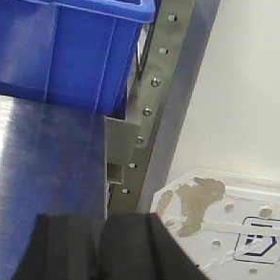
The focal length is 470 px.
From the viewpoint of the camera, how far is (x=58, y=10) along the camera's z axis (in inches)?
19.97

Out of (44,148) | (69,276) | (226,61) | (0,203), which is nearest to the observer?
(69,276)

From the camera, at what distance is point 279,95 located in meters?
0.801

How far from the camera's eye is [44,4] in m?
0.499

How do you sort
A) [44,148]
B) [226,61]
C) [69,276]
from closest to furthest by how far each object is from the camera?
[69,276], [44,148], [226,61]

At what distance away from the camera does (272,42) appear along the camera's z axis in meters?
0.761

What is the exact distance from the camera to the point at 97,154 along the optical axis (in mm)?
482

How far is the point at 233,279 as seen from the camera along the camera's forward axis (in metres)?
0.920

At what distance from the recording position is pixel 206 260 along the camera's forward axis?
0.895 meters

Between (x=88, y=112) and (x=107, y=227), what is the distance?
1.530 feet

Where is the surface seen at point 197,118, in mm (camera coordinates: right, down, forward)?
(95, -36, 800)

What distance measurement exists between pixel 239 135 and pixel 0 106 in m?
0.443

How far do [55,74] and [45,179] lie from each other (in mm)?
172

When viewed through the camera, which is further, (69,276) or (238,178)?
(238,178)

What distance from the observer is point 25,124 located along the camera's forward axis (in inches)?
19.69

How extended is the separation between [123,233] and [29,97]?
0.484 meters

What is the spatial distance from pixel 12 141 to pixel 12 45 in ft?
0.421

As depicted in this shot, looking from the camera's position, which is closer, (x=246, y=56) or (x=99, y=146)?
(x=99, y=146)

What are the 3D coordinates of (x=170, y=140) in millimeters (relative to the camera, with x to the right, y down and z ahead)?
(53, 0, 836)

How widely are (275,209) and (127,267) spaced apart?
832mm

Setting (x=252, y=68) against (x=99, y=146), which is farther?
(x=252, y=68)

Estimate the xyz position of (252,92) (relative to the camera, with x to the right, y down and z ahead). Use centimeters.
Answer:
(18.2, -7.9, 79.3)

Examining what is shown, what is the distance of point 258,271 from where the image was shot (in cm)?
92.2
